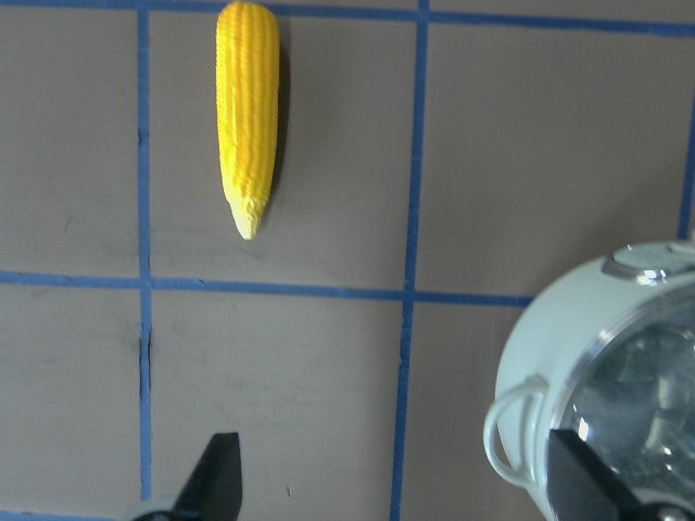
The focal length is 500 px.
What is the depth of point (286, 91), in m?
0.446
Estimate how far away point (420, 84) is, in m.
0.441
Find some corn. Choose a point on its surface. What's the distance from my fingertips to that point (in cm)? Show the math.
Where the fingertips would meet: at (389, 442), depth ≈ 16.0 cm
Corn: at (247, 71), depth ≈ 40.7 cm
Forward = object depth - fingertip depth = 40.7 - 16.0 = 24.7 cm
Right of the fingertips ≈ -9.7 cm
Down from the fingertips ≈ -21.1 cm
Distance = sqrt(forward^2 + right^2 + down^2) = sqrt(24.7^2 + (-9.7)^2 + (-21.1)^2) = 33.9 cm
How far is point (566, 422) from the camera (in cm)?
35.0
